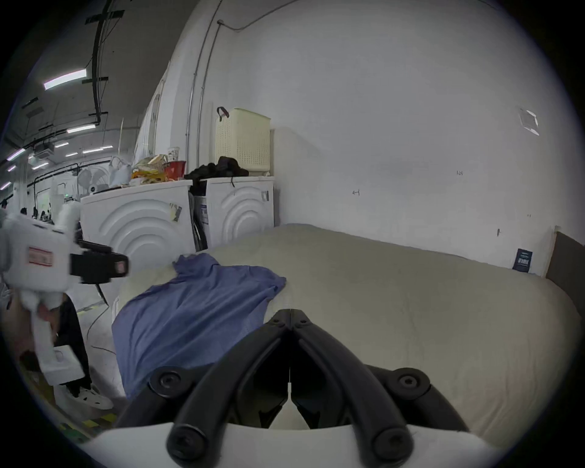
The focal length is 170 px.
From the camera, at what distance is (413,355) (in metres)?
0.23

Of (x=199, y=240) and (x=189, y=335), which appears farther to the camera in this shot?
(x=199, y=240)

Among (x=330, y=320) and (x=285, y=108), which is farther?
(x=285, y=108)

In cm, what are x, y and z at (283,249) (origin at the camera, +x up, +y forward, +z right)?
(-6.7, 78.7, -4.1)

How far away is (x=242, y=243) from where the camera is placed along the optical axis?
0.83 m

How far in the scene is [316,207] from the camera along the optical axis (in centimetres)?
122.4

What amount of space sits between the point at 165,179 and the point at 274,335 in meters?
0.92

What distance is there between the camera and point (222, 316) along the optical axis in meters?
0.36

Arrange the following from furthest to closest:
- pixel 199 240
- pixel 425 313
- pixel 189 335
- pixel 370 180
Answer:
1. pixel 370 180
2. pixel 199 240
3. pixel 425 313
4. pixel 189 335

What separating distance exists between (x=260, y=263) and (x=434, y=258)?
823mm

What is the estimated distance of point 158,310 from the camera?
34.0 cm

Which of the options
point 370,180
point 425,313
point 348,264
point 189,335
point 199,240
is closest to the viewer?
point 189,335

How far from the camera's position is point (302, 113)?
3.627ft

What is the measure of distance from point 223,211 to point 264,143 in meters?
0.65

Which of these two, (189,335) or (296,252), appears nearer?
(189,335)

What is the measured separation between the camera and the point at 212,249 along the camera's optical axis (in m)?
0.75

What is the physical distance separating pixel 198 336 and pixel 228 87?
233.5cm

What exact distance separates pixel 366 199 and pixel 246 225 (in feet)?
2.56

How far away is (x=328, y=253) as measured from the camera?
0.75 meters

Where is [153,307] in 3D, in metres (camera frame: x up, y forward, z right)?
(-0.201, 0.345, -0.380)

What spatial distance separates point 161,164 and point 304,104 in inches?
42.16

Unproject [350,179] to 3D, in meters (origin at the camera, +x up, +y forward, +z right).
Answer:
(0.351, 1.035, 0.373)

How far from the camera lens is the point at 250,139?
1.07 metres
